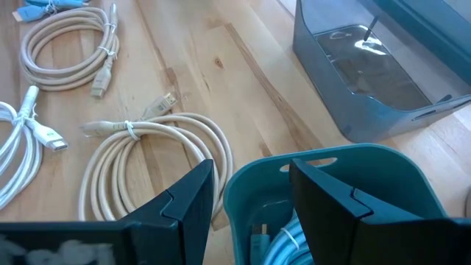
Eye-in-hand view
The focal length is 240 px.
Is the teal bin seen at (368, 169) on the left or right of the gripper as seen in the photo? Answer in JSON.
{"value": "right"}
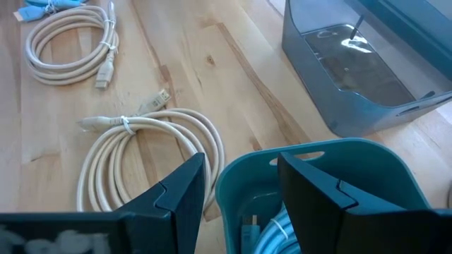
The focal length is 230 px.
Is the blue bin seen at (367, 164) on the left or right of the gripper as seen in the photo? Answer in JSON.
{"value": "right"}
